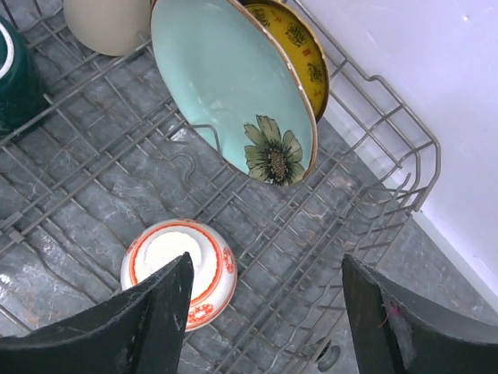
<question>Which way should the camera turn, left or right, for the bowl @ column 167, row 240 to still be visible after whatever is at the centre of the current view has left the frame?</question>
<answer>left</answer>
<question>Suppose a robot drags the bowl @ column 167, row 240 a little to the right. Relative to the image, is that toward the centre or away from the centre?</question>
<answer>toward the centre</answer>
